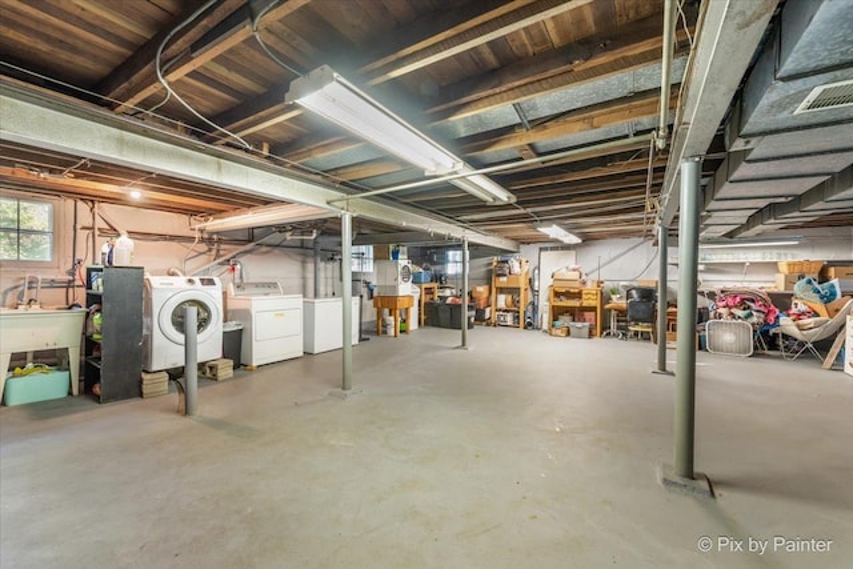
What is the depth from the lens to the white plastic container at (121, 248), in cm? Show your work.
Edge pixels: (124, 231), (121, 266)
True size across the view ≈ 40.2 cm
Size in the image = √((124 − 121)² + (266 − 231)²) = 35 px
Focal length ≈ 340 px
Distance from the camera = focal length × true size / size in the image = 340 × 40.2 / 35 = 390.5 cm
